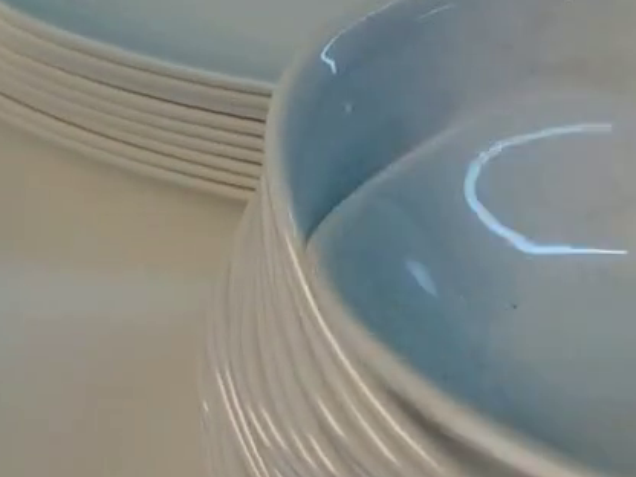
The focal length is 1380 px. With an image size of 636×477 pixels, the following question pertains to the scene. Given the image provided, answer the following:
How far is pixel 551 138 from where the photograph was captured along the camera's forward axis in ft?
1.00

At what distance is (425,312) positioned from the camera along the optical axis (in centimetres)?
27.5

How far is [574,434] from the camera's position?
0.27 m

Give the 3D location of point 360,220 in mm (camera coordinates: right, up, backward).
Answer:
(8, 3, -275)

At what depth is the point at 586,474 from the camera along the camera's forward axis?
0.24m

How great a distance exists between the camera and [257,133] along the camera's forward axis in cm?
36.8

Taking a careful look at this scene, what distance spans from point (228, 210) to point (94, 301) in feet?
0.17

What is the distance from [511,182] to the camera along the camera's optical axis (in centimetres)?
29.8

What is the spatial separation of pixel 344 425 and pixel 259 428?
0.05m

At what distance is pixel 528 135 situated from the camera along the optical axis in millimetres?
303

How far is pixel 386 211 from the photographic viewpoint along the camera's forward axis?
0.925 feet

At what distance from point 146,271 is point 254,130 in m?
0.07

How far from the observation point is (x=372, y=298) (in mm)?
267

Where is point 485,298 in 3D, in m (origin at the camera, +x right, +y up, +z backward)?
(0.033, -0.012, -0.283)

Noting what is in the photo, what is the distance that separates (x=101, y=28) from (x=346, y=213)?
11.0 cm

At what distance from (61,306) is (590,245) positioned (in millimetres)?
168

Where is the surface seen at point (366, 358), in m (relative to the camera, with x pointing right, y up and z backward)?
(0.008, -0.021, -0.245)

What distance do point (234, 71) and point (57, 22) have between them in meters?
0.05
